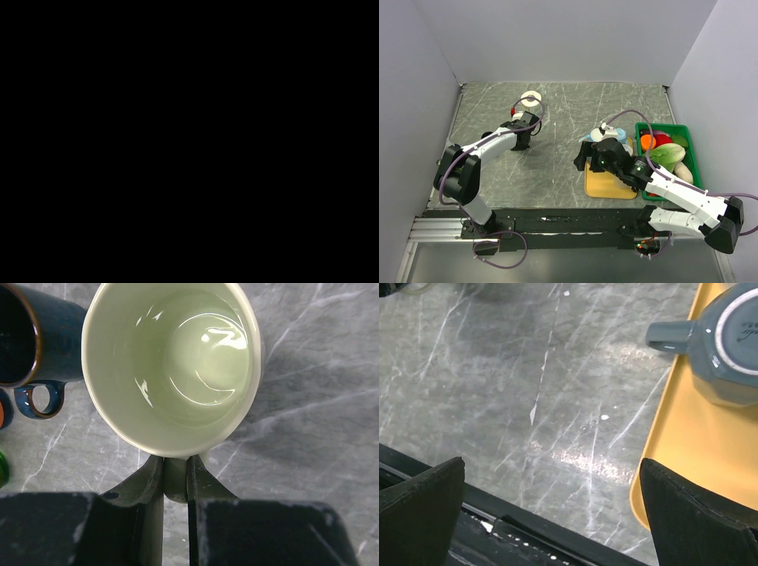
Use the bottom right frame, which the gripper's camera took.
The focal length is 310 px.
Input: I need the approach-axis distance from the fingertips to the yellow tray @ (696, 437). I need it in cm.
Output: 9.1 centimetres
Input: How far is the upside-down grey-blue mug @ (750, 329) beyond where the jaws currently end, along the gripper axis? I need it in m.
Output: 0.064 metres
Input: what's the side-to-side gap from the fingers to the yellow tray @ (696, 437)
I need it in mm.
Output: right by 128 millimetres
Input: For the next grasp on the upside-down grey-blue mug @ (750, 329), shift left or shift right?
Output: right
